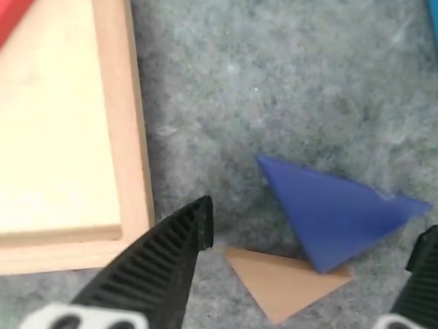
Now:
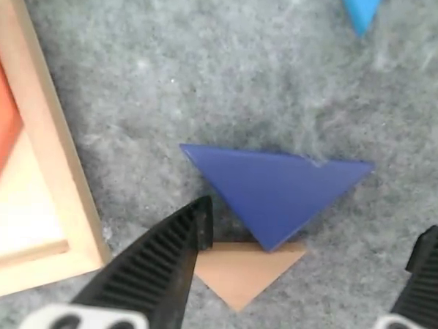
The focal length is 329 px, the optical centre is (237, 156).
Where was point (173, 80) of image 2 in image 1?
[256, 88]
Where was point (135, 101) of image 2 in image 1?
[214, 102]
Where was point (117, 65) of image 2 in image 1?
[206, 64]
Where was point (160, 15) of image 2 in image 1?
[261, 24]
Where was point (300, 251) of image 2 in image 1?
[347, 277]
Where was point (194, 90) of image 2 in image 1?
[275, 102]
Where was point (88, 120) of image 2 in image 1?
[165, 111]
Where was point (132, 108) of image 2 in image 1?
[211, 108]
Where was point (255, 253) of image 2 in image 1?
[303, 271]
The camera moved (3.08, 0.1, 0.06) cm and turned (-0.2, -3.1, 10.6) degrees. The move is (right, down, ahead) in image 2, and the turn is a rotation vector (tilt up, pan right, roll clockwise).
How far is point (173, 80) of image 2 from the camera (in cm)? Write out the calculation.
Same point in image 1: (256, 88)
Lens distortion: small
Without the rotation = (256, 88) rotated by (0.2, 3.1, -10.6) degrees = (261, 83)
Parallax in x = 261 - 173 = 88 px
Pixels from centre = 261 - 237 = 24 px
Depth = (focal length × move right - pixels from centre × move ahead) / parallax = (329 × 3.08 - 24 × 0.06) / 88 = (1013.32 - 1.44) / 88 = 1011.88 / 88 = 11.5 cm
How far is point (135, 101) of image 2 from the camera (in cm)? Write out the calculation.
Same point in image 1: (214, 102)
Lens distortion: small
Without the rotation = (214, 102) rotated by (0.2, 3.1, -10.6) degrees = (222, 104)
Parallax in x = 222 - 135 = 87 px
Pixels from centre = 222 - 237 = -15 px
Depth = (focal length × move right - pixels from centre × move ahead) / parallax = (329 × 3.08 - (-15) × 0.06) / 87 = (1013.32 - (-0.9)) / 87 = 1014.22 / 87 = 11.7 cm
